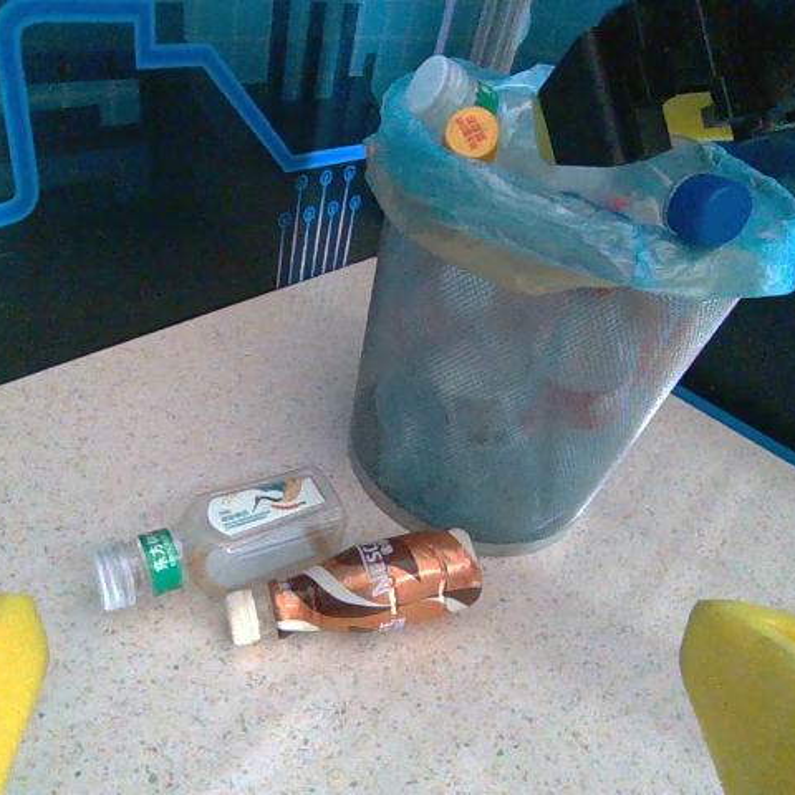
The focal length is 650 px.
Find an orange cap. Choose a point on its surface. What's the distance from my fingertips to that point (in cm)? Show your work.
Where the fingertips would meet: at (359, 633), depth ≈ 9.3 cm
Orange cap: at (471, 136), depth ≈ 33.3 cm
Forward = object depth − fingertip depth = 33.3 − 9.3 = 24.0 cm
Right of the fingertips ≈ 6.1 cm
Down from the fingertips ≈ -16.9 cm
Total distance = √(forward² + right² + down²) = √(24.0² + 6.1² + (-16.9)²) = 30.0 cm
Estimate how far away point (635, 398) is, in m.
0.401
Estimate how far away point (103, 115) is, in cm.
49.0
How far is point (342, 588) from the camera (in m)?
0.401
